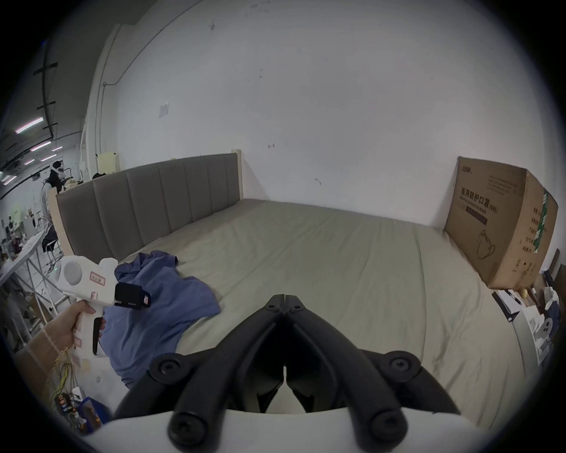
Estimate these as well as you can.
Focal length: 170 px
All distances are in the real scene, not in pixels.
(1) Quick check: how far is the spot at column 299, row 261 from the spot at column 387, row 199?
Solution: Approximately 75.5 centimetres.
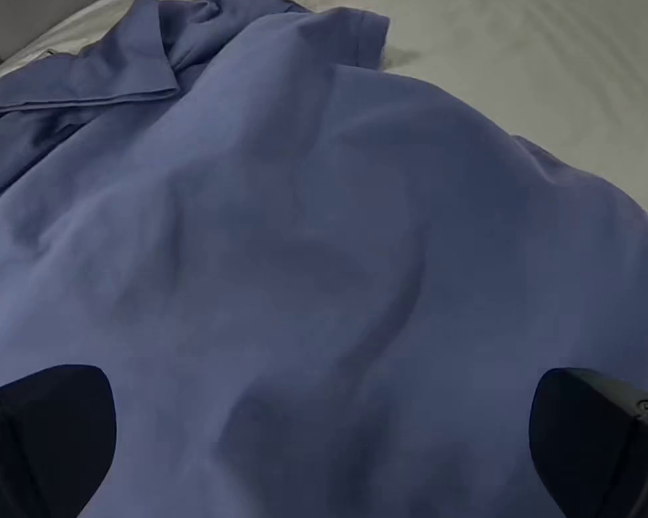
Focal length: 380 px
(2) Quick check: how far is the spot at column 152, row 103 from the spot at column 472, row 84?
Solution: Approximately 20.4 centimetres.
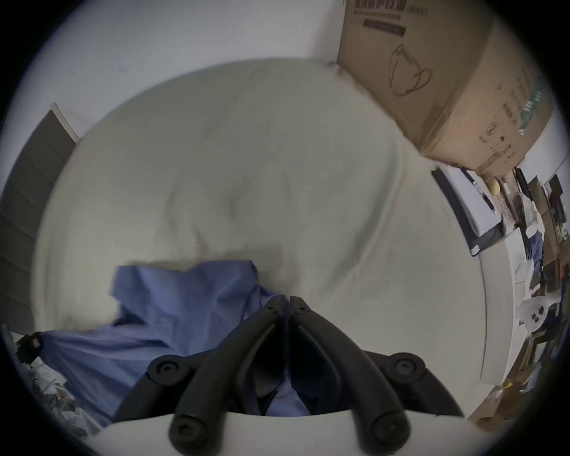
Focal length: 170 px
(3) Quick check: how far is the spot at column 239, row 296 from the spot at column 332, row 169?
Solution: Approximately 17.7 centimetres.
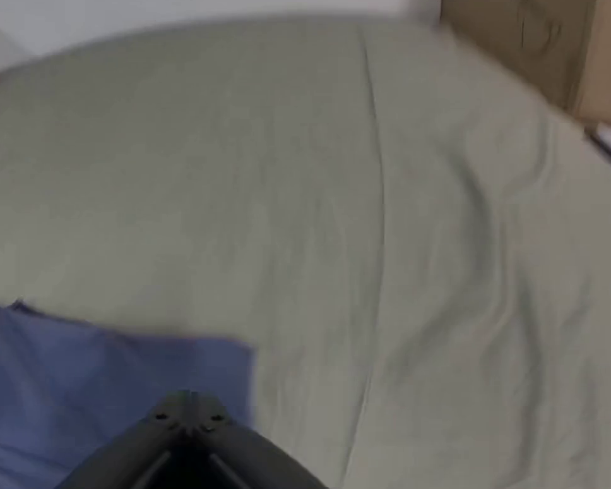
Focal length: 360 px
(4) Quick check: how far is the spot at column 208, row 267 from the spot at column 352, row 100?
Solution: Approximately 32.9 centimetres.
